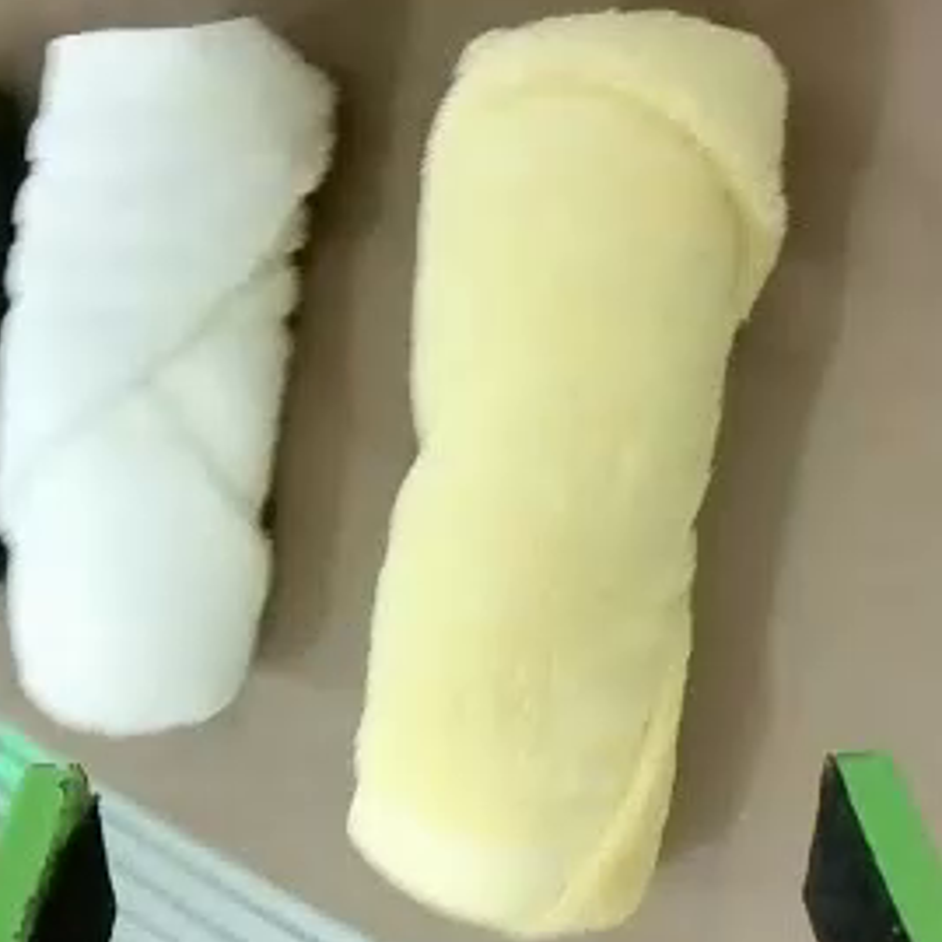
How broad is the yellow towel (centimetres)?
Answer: 6.6 cm, roughly.
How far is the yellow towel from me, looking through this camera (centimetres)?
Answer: It's 26.8 cm away.
